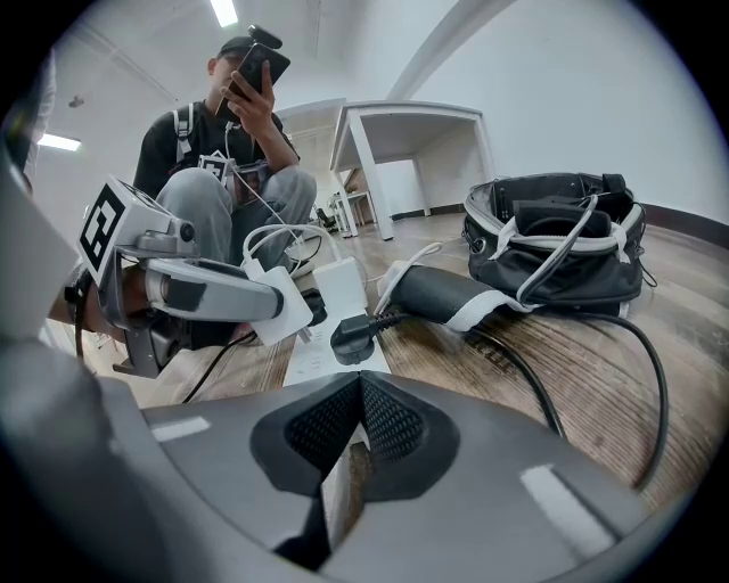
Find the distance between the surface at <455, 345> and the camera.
6.1 in from the camera.
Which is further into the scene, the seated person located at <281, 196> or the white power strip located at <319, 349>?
Probably the seated person.
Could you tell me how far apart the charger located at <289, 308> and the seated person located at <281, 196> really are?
approx 16.3 in
